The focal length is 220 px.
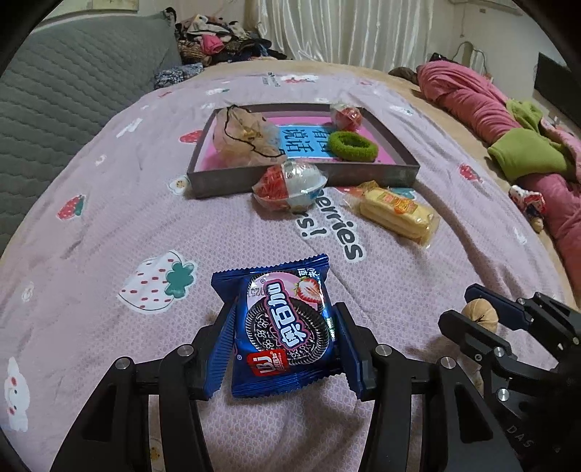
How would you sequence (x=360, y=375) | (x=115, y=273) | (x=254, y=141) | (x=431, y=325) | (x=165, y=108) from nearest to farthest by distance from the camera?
(x=360, y=375) < (x=431, y=325) < (x=115, y=273) < (x=254, y=141) < (x=165, y=108)

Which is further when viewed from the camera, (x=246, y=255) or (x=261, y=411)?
(x=246, y=255)

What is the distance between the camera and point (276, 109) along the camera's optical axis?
1.254ft

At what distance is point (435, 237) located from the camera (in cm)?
20.8

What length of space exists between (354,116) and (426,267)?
0.28 meters

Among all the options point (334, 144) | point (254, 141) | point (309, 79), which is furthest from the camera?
point (309, 79)

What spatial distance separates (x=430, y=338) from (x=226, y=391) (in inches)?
6.13

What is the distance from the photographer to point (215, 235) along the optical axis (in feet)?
0.70

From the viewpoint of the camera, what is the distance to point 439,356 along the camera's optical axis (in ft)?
0.42

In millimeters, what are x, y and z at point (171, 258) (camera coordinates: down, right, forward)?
(9, -108, 190)

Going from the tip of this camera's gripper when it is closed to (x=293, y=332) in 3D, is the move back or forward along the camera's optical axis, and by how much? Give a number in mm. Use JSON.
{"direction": "back", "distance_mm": 27}

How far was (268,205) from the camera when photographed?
22.4cm

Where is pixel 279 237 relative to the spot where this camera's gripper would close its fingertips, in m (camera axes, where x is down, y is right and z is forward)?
(-0.046, -0.007, 0.083)

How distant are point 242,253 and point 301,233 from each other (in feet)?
0.19

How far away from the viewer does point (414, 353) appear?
13.5cm

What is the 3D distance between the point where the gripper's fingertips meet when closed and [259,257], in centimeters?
7.6

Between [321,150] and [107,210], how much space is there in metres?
0.32

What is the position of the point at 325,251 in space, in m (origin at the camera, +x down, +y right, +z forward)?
(0.003, 0.034, 0.200)

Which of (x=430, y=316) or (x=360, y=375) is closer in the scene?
(x=360, y=375)

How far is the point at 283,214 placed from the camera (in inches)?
9.26

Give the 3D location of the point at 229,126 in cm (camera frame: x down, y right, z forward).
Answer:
(-15.7, -7.4, 25.1)

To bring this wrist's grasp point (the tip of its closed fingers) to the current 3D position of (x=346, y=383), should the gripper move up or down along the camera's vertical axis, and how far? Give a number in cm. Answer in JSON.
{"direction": "down", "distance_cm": 5.5}

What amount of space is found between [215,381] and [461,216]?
315 mm

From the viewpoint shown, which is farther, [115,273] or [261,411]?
[115,273]

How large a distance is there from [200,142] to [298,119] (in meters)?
0.20

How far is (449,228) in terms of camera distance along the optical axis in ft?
0.72

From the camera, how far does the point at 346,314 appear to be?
0.11 meters
